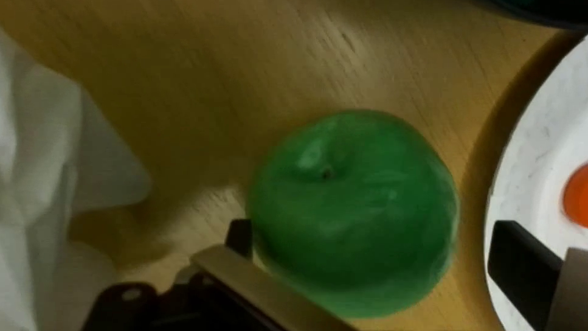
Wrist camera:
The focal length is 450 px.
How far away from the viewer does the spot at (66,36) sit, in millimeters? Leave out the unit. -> 175
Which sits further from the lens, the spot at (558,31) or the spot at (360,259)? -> spot at (558,31)
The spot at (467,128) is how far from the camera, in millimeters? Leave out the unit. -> 222
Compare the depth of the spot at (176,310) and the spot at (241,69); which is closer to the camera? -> spot at (176,310)
